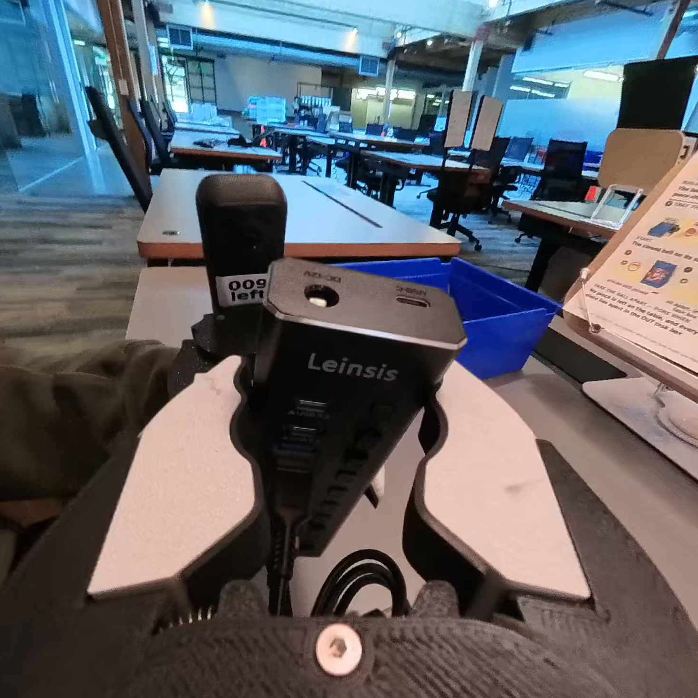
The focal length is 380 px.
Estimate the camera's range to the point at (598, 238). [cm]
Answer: 204.3 cm
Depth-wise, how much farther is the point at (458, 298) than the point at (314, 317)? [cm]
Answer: 57.4 cm
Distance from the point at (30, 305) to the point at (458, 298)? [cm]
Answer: 245.1 cm
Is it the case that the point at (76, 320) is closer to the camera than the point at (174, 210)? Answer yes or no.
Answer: No
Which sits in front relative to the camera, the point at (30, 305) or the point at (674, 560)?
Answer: The point at (674, 560)
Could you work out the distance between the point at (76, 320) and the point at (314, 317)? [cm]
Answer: 243.1 cm
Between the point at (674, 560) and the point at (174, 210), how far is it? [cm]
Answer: 115.7 cm
